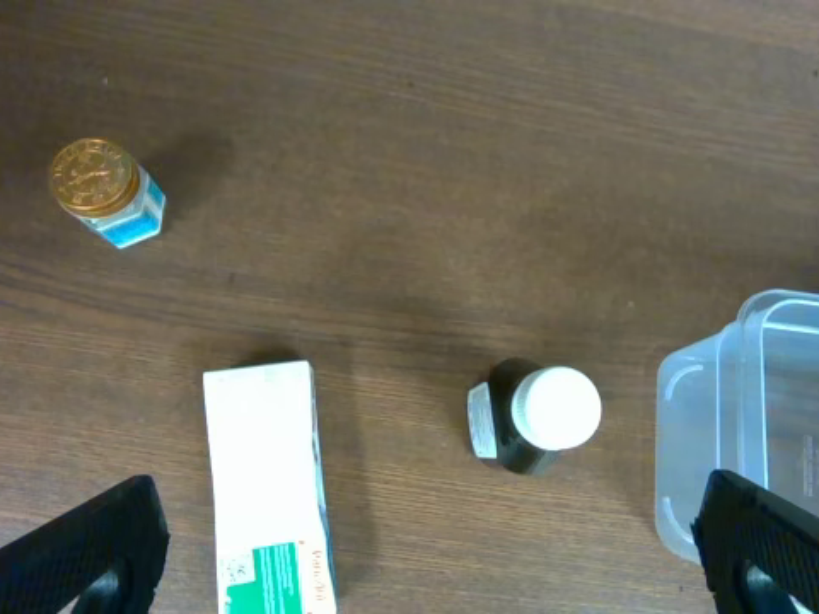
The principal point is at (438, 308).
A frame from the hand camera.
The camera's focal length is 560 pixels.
**In inches, what are the coordinates of the dark bottle in a camera-aligned frame (x forward, y right, z down) whose origin is the gripper's fingertip point?**
[4.2, 1.4, 0.1]

**Estimate the small gold-capped jar's position minus the fingertip point, component-wise along the camera axes x forward, y right, z down, in inches.**
[6.7, -6.3, -3.6]

